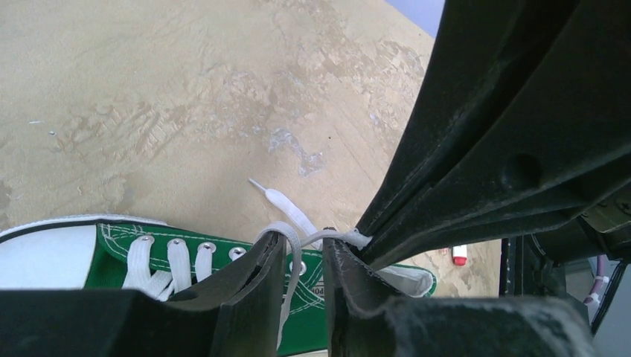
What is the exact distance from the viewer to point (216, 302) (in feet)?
0.214

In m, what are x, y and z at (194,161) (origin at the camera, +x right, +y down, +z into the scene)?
(-0.102, -0.017, 0.258)

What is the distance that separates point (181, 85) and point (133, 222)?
14.6 cm

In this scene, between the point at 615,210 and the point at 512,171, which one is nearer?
the point at 512,171

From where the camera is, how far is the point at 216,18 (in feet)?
1.095

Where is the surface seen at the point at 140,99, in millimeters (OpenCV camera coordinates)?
(-148, -67, 260)

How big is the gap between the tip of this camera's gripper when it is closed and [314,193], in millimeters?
146

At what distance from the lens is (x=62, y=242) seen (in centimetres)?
17.6

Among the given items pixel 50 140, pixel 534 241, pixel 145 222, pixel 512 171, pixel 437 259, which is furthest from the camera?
pixel 534 241

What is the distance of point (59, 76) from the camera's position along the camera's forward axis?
241 mm

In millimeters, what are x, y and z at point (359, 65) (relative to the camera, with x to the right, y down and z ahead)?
(49, -146, 403)

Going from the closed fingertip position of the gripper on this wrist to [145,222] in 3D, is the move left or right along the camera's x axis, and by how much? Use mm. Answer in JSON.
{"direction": "left", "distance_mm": 101}

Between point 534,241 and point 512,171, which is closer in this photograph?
point 512,171

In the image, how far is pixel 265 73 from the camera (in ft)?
1.086

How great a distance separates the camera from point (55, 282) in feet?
0.559

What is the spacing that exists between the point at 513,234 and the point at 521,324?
0.311ft

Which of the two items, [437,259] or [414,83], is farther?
[414,83]

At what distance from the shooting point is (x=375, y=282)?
3.30 inches

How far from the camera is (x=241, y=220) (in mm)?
254

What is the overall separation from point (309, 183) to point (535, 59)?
24.1 cm

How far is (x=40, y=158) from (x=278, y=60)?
22.7 centimetres

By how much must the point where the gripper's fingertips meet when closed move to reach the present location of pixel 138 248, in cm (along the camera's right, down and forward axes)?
(-8.9, 1.0, 2.0)

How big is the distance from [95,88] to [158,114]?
49 millimetres

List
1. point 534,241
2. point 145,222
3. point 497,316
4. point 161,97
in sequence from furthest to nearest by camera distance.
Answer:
1. point 534,241
2. point 161,97
3. point 145,222
4. point 497,316

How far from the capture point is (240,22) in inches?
13.64

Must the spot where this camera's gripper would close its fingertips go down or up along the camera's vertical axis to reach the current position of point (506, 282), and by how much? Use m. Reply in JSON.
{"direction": "down", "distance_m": 0.087}

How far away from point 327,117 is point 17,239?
26.2cm
